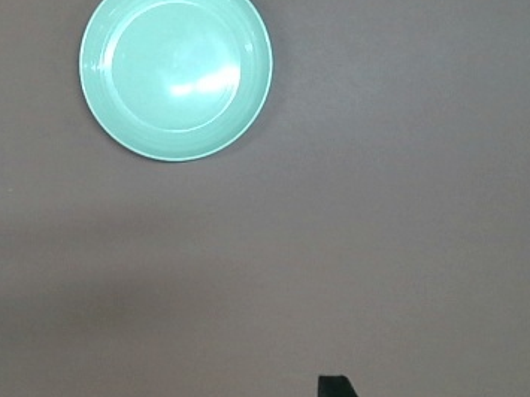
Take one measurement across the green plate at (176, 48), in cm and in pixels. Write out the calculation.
Real size ≈ 19.6 cm
Edge pixels: (81, 64), (270, 64)
Apparent size = 270 - 81 = 189 px
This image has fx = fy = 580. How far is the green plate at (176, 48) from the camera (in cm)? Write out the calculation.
Distance from the camera = focal length * real size / apparent size = 580 * 19.6 / 189 = 60.1 cm
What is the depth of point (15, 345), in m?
0.642
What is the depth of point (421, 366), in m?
0.629
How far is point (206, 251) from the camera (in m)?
0.628
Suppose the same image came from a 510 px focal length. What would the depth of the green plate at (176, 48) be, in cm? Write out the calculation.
Distance from the camera = focal length * real size / apparent size = 510 * 19.6 / 189 = 52.9 cm
